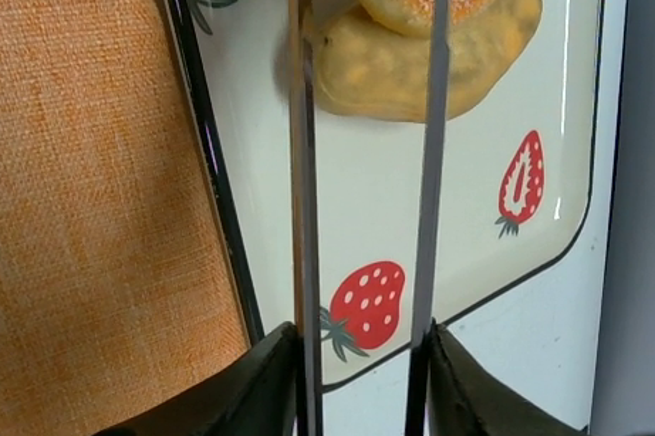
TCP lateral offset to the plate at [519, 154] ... Right: 9 centimeters.
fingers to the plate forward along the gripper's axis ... 20 centimeters.
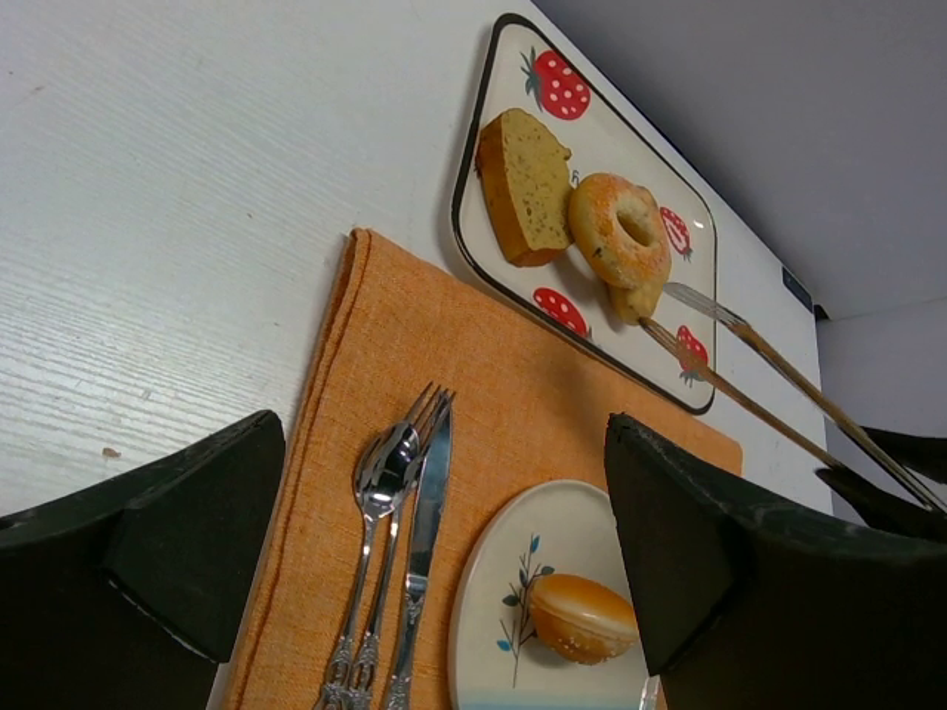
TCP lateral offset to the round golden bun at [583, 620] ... Right: 8 centimeters.
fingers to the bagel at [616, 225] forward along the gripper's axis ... 28 centimeters.
